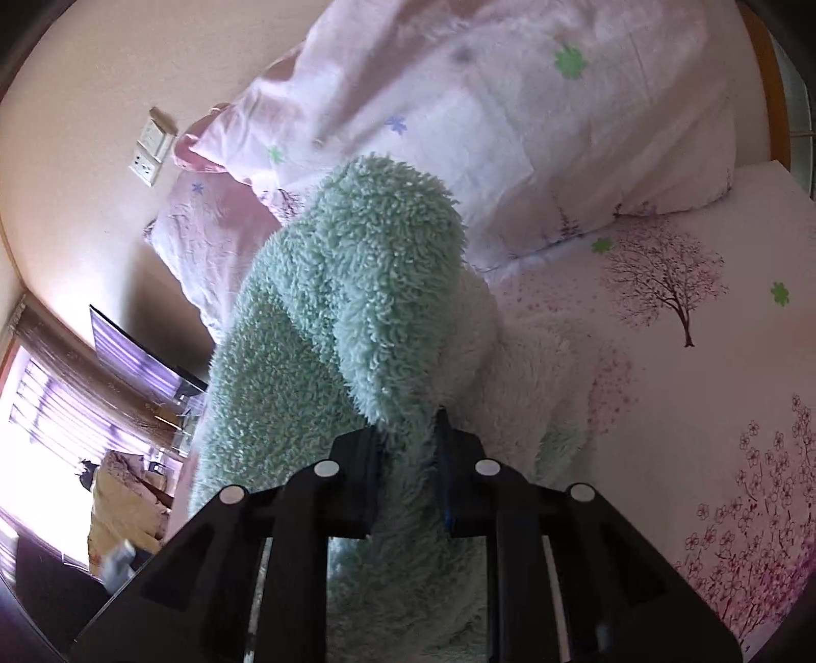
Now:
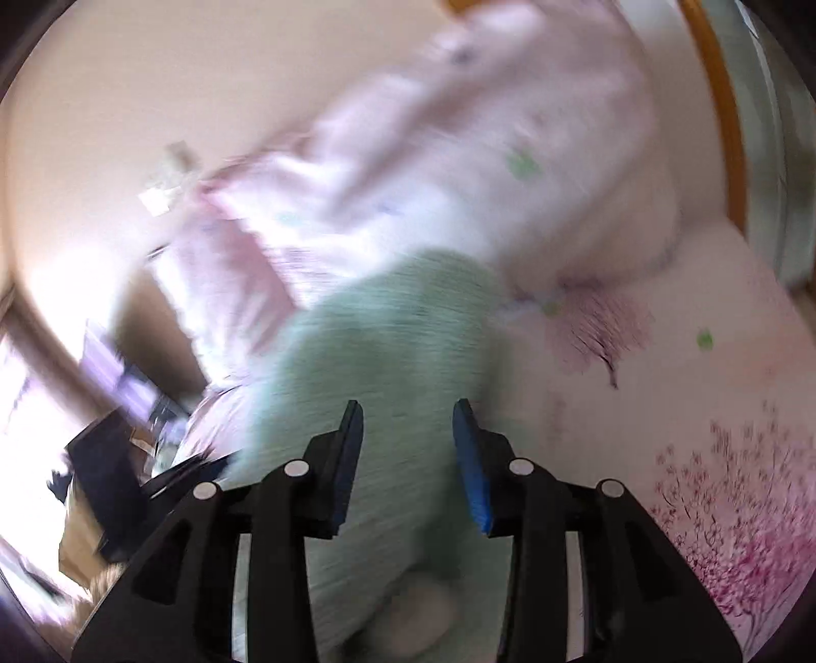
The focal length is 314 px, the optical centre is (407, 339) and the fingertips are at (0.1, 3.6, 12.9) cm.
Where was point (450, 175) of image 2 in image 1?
[476, 75]
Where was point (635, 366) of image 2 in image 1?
[708, 319]
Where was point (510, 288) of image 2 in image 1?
[558, 218]
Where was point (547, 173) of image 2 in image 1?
[598, 68]
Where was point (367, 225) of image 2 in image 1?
[374, 148]
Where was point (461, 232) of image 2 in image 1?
[495, 146]
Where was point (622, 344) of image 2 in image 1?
[691, 290]
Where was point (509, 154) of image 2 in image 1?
[550, 45]
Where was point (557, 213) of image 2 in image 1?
[611, 120]
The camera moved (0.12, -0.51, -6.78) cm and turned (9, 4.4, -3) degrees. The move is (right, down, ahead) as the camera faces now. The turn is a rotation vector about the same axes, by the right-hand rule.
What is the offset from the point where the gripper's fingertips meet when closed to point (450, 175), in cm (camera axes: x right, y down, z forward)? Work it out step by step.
Same point in image 1: (476, 75)
Lens distortion: too large to triangulate
Depth ≈ 27.1 cm
Right of the camera ≈ 4.2 cm
Down from the camera ≈ -15.8 cm
Offset = (right, down, depth) − fingertips = (4.2, -15.8, 27.1) − (0.1, 3.6, 12.9) = (4.1, -19.4, 14.2) cm
If I closed now, would that point be between the fingertips? no
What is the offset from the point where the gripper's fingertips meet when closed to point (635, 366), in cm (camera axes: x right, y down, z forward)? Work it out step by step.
Same point in image 1: (708, 319)
Lens distortion: too large to triangulate
Depth ≈ 23.0 cm
Right of the camera ≈ 20.8 cm
Down from the camera ≈ 2.5 cm
Offset = (right, down, depth) − fingertips = (20.8, 2.5, 23.0) − (0.1, 3.6, 12.9) = (20.7, -1.1, 10.1) cm
If I closed now, would that point be between the fingertips? no
